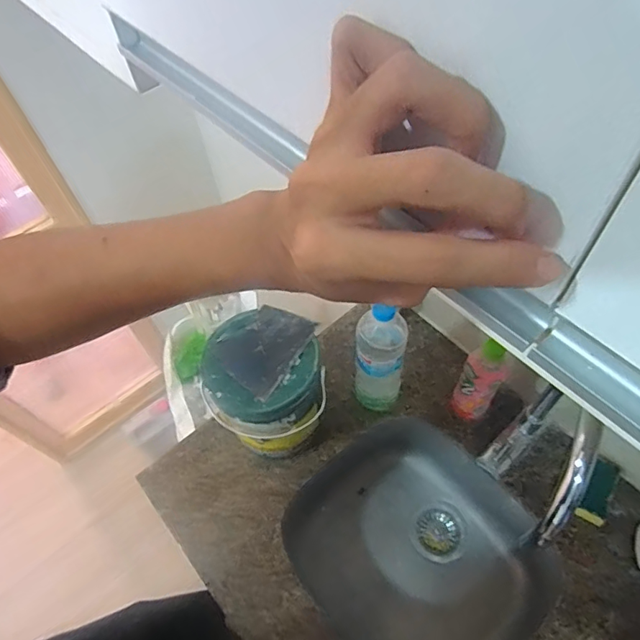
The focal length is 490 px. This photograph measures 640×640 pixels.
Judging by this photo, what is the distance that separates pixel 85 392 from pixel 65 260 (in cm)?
211.3

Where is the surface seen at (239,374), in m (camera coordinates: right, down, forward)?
(-0.118, 0.080, 0.721)

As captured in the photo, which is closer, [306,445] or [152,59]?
[152,59]

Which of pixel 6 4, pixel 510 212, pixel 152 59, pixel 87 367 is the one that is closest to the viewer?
pixel 510 212

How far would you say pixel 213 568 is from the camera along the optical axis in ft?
2.550

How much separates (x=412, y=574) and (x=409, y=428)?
0.969ft

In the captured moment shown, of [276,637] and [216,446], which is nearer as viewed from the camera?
[276,637]

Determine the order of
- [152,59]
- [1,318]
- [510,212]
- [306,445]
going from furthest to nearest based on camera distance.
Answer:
[306,445], [152,59], [1,318], [510,212]

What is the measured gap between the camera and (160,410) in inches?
69.39

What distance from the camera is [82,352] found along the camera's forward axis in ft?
7.432

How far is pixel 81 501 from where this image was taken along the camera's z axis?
72.87 inches

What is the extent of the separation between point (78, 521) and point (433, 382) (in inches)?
60.69

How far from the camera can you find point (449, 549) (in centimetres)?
99.4

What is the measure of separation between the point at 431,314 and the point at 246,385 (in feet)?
1.460

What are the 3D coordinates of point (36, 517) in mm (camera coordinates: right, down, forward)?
(-1073, 747, 1848)

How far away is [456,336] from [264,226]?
78.7 centimetres

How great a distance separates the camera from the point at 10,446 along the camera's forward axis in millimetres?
2013

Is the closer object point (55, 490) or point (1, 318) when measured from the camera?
point (1, 318)

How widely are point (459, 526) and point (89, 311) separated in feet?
3.084

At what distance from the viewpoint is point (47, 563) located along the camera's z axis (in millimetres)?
1732

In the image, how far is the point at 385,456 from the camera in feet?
3.432

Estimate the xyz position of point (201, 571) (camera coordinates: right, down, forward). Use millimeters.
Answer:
(-188, 400, 776)

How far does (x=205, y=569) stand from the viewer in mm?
778
